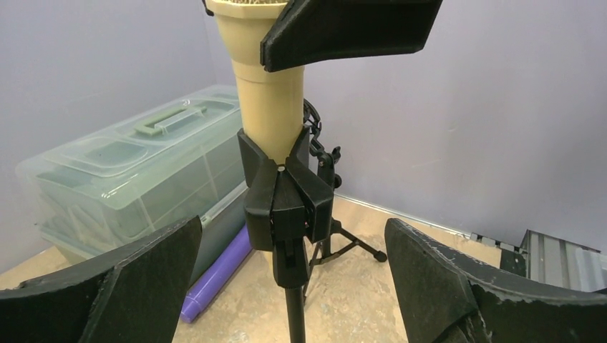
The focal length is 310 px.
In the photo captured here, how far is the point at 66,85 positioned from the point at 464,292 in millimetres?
675

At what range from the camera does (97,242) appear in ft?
1.216

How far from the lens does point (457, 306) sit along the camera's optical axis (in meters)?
0.078

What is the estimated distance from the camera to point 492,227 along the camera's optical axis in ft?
1.884

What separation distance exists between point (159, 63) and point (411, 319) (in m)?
0.721

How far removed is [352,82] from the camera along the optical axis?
0.600 meters

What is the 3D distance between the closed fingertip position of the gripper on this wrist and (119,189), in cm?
27.8

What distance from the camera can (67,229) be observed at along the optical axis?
39.8 cm

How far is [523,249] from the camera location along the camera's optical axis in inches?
21.01

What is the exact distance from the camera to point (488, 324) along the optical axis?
65 millimetres

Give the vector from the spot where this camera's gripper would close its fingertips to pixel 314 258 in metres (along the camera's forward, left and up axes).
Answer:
(0.318, -0.018, -0.105)

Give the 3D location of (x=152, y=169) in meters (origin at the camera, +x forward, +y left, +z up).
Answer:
(0.373, 0.189, 0.004)

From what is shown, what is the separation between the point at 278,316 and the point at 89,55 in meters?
0.558

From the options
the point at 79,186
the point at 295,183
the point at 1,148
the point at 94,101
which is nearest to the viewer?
the point at 295,183

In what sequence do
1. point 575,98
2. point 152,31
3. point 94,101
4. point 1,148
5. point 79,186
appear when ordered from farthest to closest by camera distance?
point 152,31, point 94,101, point 1,148, point 575,98, point 79,186

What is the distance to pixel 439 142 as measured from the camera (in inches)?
22.00

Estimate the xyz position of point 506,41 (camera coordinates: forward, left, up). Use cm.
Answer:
(44.4, -28.9, 19.2)

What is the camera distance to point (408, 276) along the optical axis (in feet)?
0.375

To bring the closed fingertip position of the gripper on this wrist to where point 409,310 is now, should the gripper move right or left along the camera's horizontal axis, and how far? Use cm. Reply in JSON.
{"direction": "right", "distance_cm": 4.5}

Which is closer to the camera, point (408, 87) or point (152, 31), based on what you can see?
point (408, 87)

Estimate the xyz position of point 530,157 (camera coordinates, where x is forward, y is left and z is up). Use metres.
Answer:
(0.491, -0.359, 0.025)

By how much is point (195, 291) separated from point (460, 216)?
0.492 metres

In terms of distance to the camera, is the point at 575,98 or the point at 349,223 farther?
the point at 349,223

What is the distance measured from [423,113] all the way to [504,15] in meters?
0.181

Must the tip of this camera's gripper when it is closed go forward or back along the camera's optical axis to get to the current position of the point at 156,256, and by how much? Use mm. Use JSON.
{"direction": "back", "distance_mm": 45}

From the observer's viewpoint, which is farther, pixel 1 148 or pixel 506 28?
pixel 1 148

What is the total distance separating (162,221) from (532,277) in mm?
542
